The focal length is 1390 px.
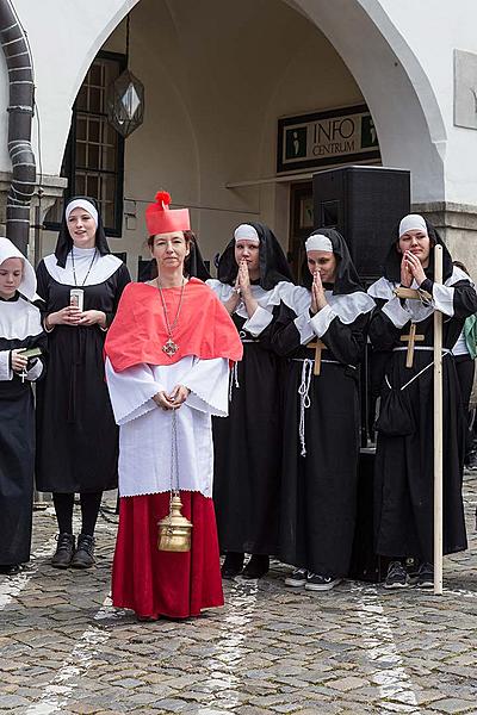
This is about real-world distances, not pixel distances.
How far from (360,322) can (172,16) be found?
867cm

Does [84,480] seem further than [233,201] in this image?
No

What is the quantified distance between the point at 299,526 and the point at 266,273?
55.1 inches

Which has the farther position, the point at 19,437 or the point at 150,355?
the point at 19,437

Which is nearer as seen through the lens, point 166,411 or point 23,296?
point 166,411

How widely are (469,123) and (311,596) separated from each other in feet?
22.5

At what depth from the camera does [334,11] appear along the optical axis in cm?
1238

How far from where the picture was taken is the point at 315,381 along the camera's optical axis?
7.45 metres

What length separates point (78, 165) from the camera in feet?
49.2

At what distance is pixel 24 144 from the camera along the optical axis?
32.9 feet

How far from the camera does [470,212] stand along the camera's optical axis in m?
12.7

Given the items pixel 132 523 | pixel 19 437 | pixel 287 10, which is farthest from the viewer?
pixel 287 10

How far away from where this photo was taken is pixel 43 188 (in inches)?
406

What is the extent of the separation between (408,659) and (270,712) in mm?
961

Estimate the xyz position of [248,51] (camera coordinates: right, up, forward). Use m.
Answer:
(0.12, 3.50, 15.91)

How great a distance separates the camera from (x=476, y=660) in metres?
5.74

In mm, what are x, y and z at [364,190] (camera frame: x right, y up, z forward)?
(752, 1001, 8312)

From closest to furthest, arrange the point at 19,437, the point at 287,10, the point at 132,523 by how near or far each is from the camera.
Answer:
the point at 132,523, the point at 19,437, the point at 287,10

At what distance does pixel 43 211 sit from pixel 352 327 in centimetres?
381

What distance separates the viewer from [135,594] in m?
6.44

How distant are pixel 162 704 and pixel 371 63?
8.72 meters

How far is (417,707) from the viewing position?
16.6 feet

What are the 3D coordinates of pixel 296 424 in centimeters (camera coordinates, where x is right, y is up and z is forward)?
(31, -36, 747)
